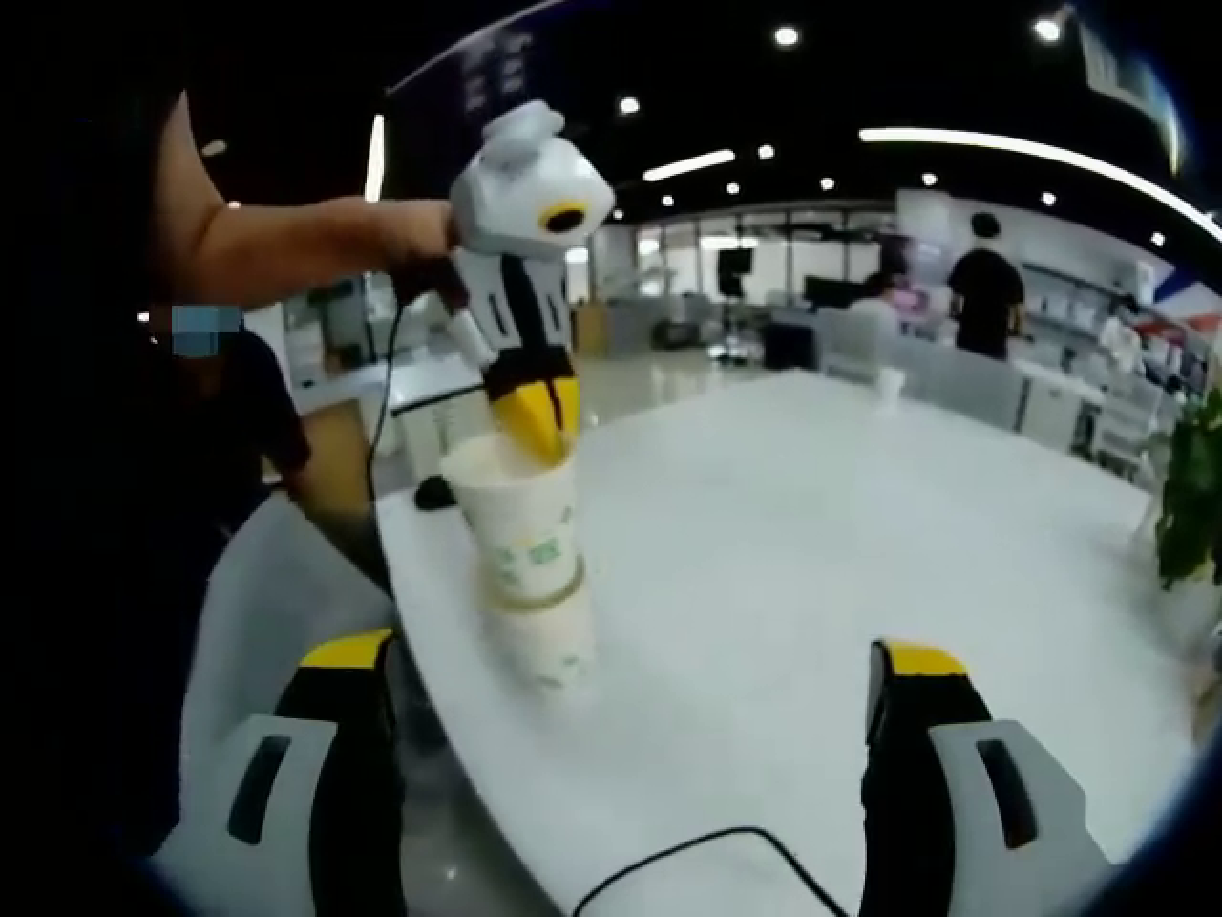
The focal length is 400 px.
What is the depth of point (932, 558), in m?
0.359
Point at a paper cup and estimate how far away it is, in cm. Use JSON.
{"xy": [520, 501], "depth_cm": 19.0}
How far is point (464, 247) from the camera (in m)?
0.187
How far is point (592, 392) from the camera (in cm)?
402.9
